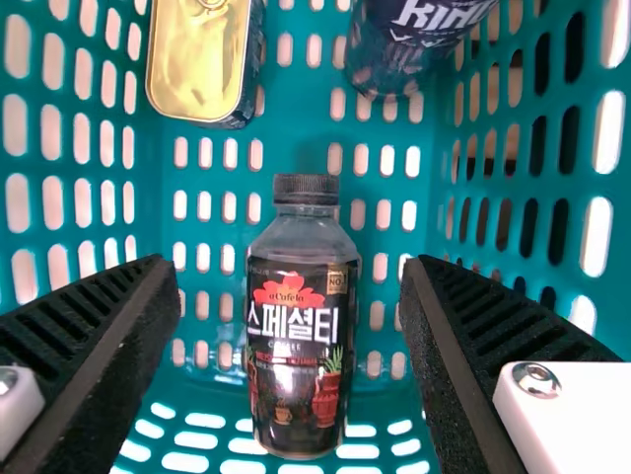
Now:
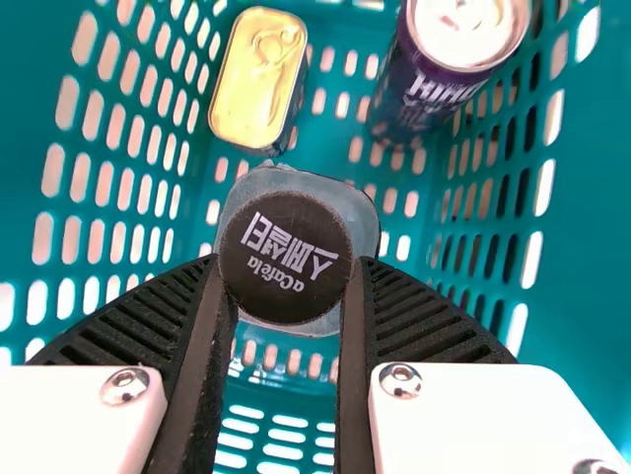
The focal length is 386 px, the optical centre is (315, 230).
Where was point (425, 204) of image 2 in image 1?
[429, 160]
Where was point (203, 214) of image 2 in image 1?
[170, 209]
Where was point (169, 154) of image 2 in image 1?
[106, 146]
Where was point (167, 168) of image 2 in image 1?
[107, 164]
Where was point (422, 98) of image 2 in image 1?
[418, 27]
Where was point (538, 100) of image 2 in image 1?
[585, 4]
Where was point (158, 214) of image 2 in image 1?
[108, 223]
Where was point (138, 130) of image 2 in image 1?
[53, 124]
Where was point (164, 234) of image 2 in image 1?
[122, 243]
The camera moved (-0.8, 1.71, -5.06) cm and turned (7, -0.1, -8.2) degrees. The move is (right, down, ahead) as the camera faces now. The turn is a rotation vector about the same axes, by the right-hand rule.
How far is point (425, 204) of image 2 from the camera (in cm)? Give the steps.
Match in image 1: (429, 160)
Lens distortion: small
Without the rotation = (429, 160) rotated by (-7, 0.1, 8.2) degrees = (434, 224)
Shift in y = 224 - 204 = 20 px
Pixels from centre = 224 - 230 = -6 px
Depth = (focal length · move down - pixels from centre · move ahead) / shift = (386 · 1.71 - (-6) · (-5.06)) / 20 = (660.06 - 30.36) / 20 = 629.7 / 20 = 31.5 cm
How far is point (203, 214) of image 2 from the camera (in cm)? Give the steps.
Match in image 1: (170, 209)
Lens distortion: small
Without the rotation = (170, 209) rotated by (-7, 0.1, 8.2) degrees = (172, 236)
Shift in x = 172 - 203 = -31 px
Pixels from centre = 172 - 315 = -143 px
Depth = (focal length · move right - pixels from centre · move ahead) / shift = (386 · (-0.8) - (-143) · (-5.06)) / (-31) = (-308.8 - 723.58) / (-31) = -1032.38 / (-31) = 33.3 cm
